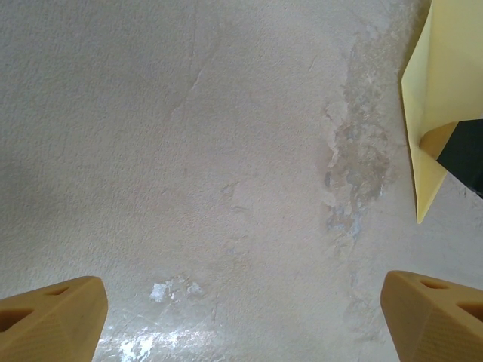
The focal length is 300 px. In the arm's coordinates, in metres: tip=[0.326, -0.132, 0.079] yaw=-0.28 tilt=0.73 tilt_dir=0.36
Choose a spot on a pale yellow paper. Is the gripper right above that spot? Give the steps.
Pale yellow paper: at (441, 83)
Going straight down, the gripper lands at: (166, 242)
Gap right in the image ~ 0.264 m
Gap up in the image ~ 0.117 m
Image right, in the arm's axes = (cos(yaw), sin(yaw)) = (cos(-0.28), sin(-0.28)) = (0.961, -0.276)
Image up, in the arm's axes = (-sin(yaw), cos(yaw)) = (0.276, 0.961)
Move = gap right * image right + gap up * image up = 0.264 * (0.961, -0.276) + 0.117 * (0.276, 0.961) = (0.286, 0.040) m
New position = tip + move = (0.326, -0.132) + (0.286, 0.040) = (0.612, -0.092) m
Distance to move = sqrt(0.286**2 + 0.040**2) = 0.289 m
Lined up (within 0.02 m)? 0.289 >= 0.02, so no
